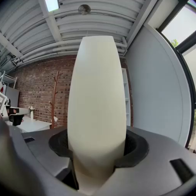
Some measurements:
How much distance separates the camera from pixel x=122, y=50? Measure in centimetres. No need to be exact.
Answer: Roughly 113 centimetres.
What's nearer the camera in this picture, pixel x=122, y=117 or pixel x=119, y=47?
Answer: Pixel x=122, y=117.
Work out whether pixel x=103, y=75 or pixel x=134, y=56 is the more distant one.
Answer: Pixel x=134, y=56.
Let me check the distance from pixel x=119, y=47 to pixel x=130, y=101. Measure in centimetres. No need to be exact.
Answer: Roughly 146 centimetres.
